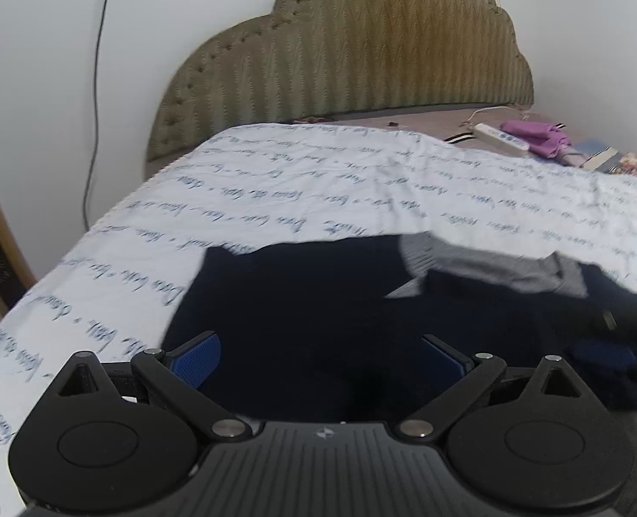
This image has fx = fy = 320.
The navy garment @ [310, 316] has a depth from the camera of 23.8 cm.
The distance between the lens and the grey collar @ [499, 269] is 28.0 cm.
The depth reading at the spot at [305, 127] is 61.9 cm.
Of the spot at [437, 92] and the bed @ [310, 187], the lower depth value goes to the bed @ [310, 187].
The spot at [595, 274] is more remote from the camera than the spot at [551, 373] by 18.9 cm.
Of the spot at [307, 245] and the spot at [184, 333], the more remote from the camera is the spot at [307, 245].
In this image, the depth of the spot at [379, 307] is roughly 23.8 cm.
